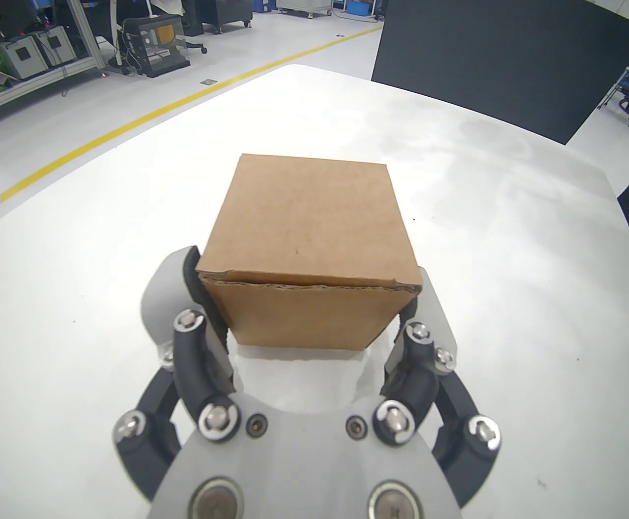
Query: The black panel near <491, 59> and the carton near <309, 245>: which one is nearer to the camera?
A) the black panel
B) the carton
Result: B
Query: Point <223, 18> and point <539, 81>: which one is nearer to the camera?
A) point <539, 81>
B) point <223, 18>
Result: A
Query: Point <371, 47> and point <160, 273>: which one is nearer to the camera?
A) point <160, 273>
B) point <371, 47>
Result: A
